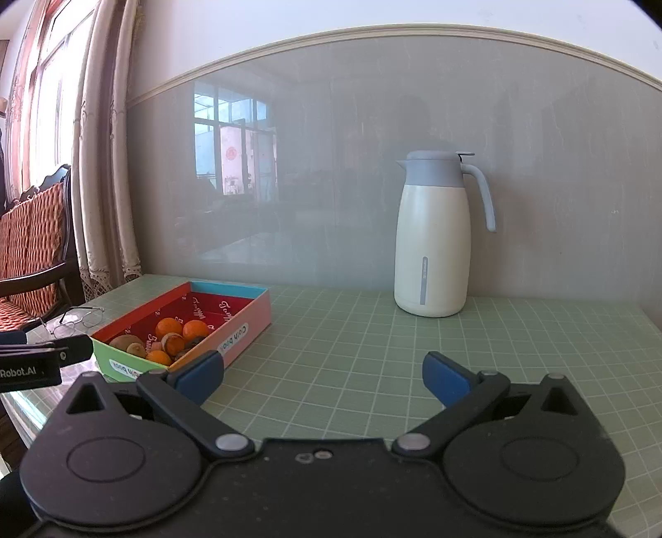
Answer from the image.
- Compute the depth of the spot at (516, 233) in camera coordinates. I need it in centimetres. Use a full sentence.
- Relative to the camera, the spot at (516, 233) sits at a depth of 51.7 centimetres.
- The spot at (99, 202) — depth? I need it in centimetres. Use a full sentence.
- In this image, the depth of the spot at (99, 202) is roughly 70.2 centimetres.
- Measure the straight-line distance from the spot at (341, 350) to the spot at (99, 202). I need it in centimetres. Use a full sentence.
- A straight line from the spot at (341, 350) to the spot at (99, 202) would be 80.3 centimetres long.
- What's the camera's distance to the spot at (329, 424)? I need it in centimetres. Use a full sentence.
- The camera sees the spot at (329, 424) at a depth of 28.3 centimetres.
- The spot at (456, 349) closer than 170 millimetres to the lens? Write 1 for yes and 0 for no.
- 0
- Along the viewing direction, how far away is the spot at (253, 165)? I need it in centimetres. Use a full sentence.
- The camera is separated from the spot at (253, 165) by 64.8 centimetres.
